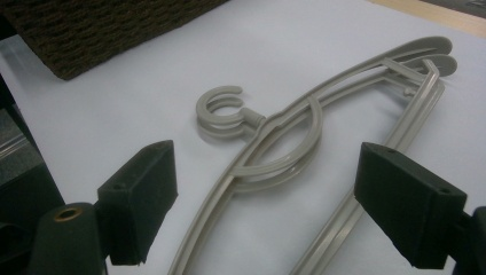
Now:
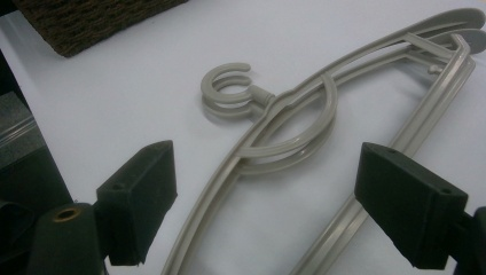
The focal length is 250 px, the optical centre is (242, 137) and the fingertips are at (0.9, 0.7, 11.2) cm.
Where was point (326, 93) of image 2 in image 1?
[312, 114]
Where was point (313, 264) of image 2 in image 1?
[308, 267]
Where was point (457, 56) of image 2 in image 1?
[429, 78]
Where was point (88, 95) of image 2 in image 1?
[87, 117]
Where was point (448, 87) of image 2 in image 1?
[423, 106]
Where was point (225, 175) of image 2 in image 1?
[220, 193]
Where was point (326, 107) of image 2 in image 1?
[312, 126]
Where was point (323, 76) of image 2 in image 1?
[309, 98]
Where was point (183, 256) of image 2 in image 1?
[184, 268]
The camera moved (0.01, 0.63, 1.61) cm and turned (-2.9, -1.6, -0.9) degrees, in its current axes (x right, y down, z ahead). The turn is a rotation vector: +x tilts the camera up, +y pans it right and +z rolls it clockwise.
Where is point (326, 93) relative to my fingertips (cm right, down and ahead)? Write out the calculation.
Same point in image 1: (312, 114)
Lens distortion: small
With the camera's turn undone = (312, 114) rotated by (2.9, 1.6, 0.9) degrees = (320, 102)
Disparity in y = 102 - 93 = 9 px, too small to triangulate
Depth by eye ≈ 22.7 cm
Right of the camera = (x - centre x) · depth / focal length = (326 - 242) · 22.7 / 250 = 7.6 cm
Down from the camera = (y - centre y) · depth / focal length = (93 - 137) · 22.7 / 250 = -4.0 cm
From the fingertips = (right, down, depth) - fingertips = (7.6, -4.0, 22.7) - (0.9, 0.7, 11.2) = (6.7, -4.7, 11.5) cm
Between the fingers? no
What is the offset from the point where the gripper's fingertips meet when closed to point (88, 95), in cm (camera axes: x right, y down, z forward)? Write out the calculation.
Same point in image 1: (87, 117)
Lens distortion: small
With the camera's turn undone = (87, 117) rotated by (2.9, 1.6, 0.9) degrees = (96, 102)
Disparity in x = 96 - 88 = 8 px, too small to triangulate
Depth by eye ≈ 28.5 cm
Right of the camera = (x - centre x) · depth / focal length = (88 - 242) · 28.5 / 250 = -17.6 cm
Down from the camera = (y - centre y) · depth / focal length = (95 - 137) · 28.5 / 250 = -4.8 cm
From the fingertips = (right, down, depth) - fingertips = (-17.6, -4.8, 28.5) - (0.9, 0.7, 11.2) = (-18.5, -5.5, 17.3) cm
Between the fingers? no
